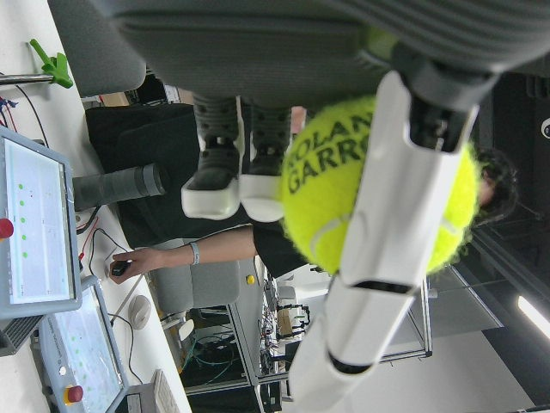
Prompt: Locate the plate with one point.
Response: not found

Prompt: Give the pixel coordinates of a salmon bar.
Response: salmon bar not found

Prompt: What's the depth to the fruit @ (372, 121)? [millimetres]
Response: fruit not visible

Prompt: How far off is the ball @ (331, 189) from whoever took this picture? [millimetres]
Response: about 127 mm

